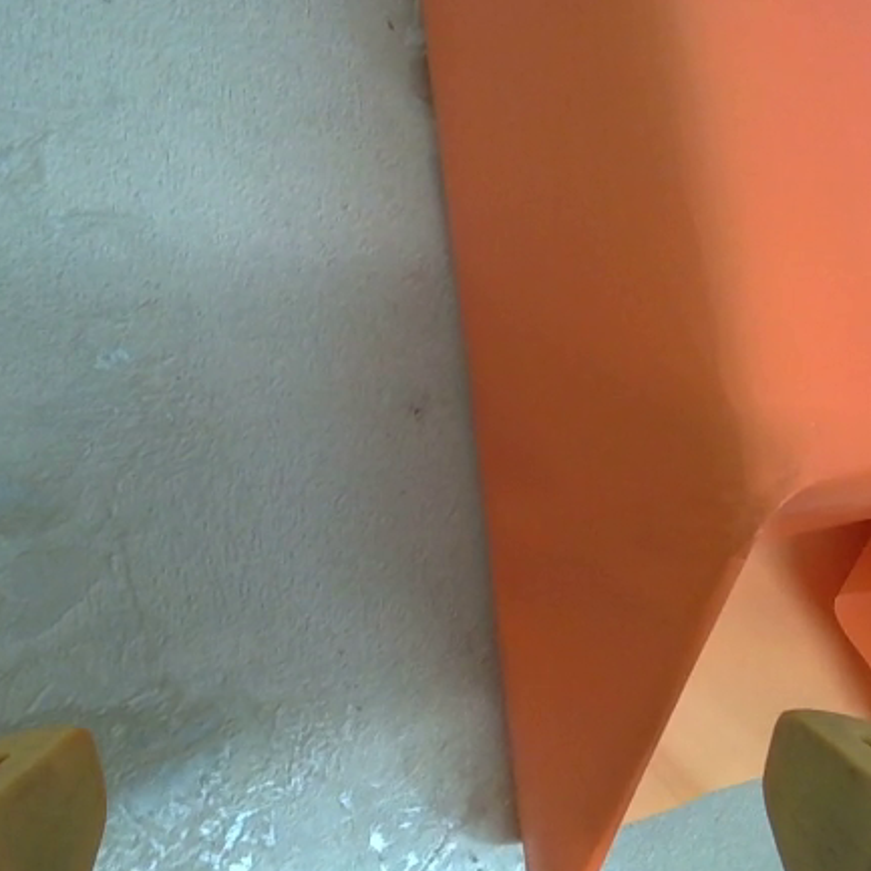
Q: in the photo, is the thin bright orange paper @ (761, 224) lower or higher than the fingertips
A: higher
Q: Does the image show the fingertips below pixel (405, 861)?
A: no
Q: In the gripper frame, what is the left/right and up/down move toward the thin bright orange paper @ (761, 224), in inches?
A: 1.6 right; 2.2 up
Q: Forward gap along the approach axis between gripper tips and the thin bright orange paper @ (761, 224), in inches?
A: 1.2
